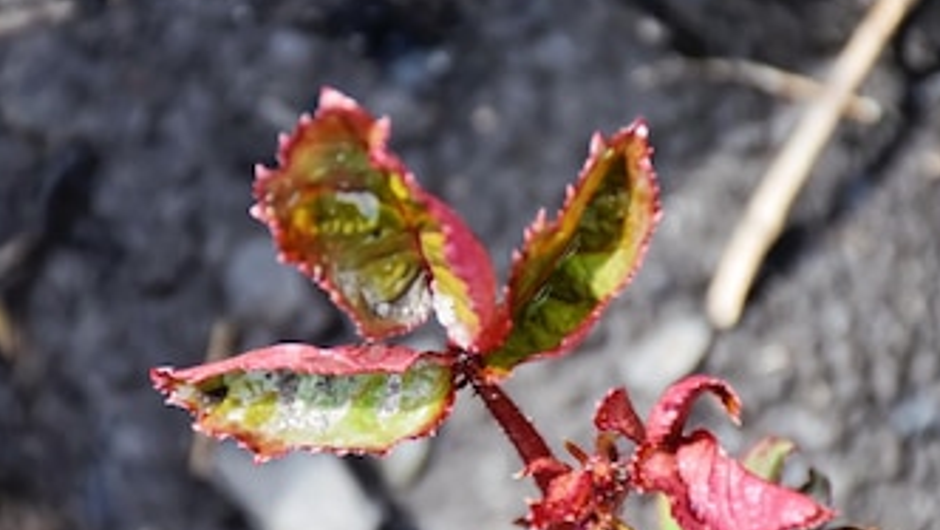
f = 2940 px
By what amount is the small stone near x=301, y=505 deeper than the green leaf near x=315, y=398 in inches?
3.7

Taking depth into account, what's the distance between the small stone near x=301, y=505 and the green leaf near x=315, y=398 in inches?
3.7

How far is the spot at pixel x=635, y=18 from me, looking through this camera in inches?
15.4

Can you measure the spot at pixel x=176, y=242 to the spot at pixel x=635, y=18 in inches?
2.7

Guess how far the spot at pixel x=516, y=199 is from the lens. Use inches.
15.3

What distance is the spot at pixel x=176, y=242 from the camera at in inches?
15.5

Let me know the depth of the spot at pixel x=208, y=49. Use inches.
15.6

